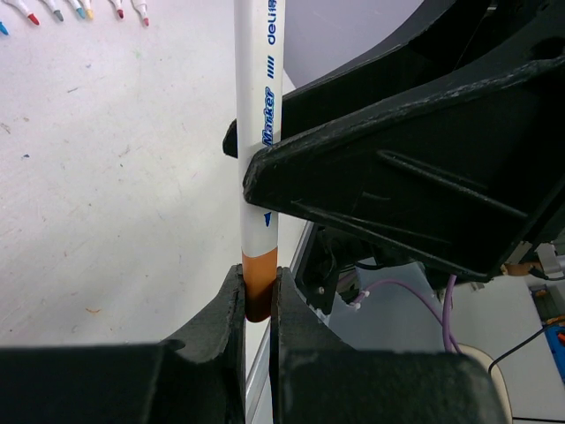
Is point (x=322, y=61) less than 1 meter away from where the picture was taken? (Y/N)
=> Y
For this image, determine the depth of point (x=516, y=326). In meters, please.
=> 2.292 meters
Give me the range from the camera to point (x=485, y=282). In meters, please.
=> 0.107 meters
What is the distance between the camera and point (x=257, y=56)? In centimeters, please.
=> 8.9 centimeters
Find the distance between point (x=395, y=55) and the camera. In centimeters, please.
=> 12.5 centimeters
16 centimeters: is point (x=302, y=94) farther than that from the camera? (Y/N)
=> N
